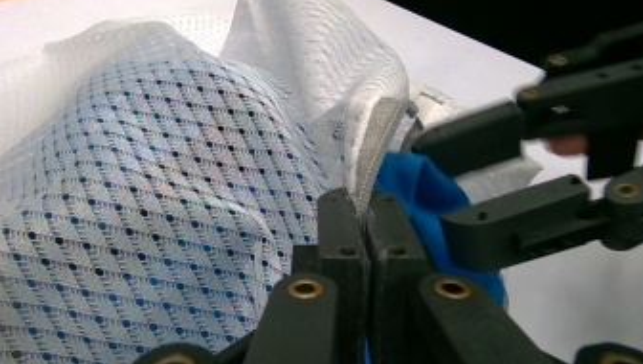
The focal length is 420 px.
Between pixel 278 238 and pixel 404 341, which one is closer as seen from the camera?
pixel 404 341

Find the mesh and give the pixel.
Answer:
[144,221]

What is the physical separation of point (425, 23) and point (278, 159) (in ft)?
1.080

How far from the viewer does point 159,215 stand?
124 mm

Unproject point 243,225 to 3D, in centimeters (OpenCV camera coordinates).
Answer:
(-2.5, 1.4, 13.2)

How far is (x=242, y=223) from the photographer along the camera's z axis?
13.2 cm

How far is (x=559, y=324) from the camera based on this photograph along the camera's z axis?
194 millimetres

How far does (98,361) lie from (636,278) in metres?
0.255

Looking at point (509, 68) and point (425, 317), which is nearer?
point (425, 317)

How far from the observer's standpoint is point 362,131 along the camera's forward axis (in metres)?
0.128

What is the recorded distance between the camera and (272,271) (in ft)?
0.435

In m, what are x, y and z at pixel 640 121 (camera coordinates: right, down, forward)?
(0.118, -0.022, 0.156)

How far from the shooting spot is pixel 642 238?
0.110 meters

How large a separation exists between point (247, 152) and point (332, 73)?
0.048 m

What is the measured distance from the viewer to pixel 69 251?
0.381 ft

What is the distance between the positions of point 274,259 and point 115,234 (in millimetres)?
48

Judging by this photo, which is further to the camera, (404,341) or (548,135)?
(548,135)

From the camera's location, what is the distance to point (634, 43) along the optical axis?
0.525ft
